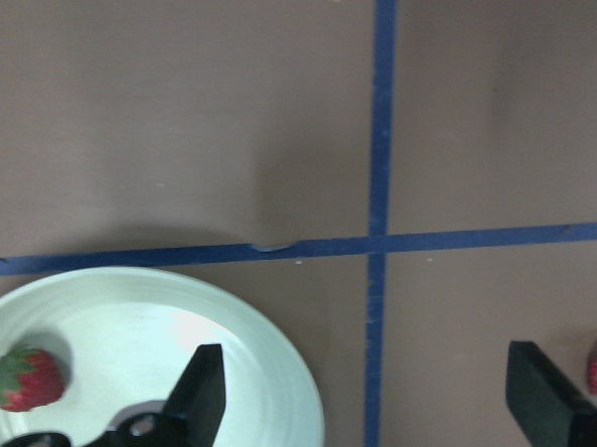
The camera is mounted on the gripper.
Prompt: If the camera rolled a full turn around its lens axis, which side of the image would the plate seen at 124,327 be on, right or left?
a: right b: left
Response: b: left

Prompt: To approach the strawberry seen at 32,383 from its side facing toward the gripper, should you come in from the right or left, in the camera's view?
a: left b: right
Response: b: right

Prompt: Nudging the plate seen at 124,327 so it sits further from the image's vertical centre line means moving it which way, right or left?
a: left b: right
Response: a: left

